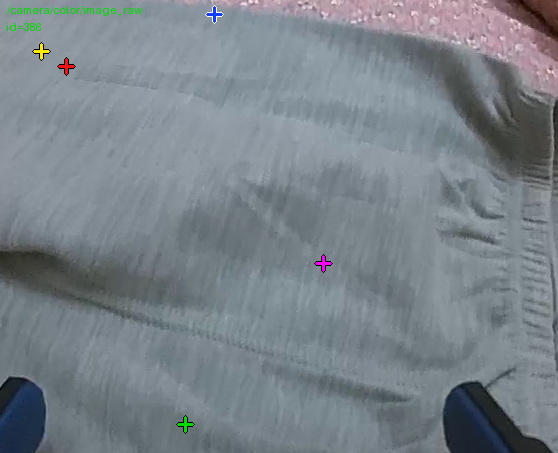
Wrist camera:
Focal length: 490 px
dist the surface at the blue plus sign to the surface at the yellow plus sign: 10.5cm
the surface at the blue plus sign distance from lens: 27.4cm
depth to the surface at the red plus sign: 23.0cm
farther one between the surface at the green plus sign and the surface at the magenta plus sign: The surface at the magenta plus sign
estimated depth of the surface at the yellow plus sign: 23.6cm
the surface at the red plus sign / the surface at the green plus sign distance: 19.4cm
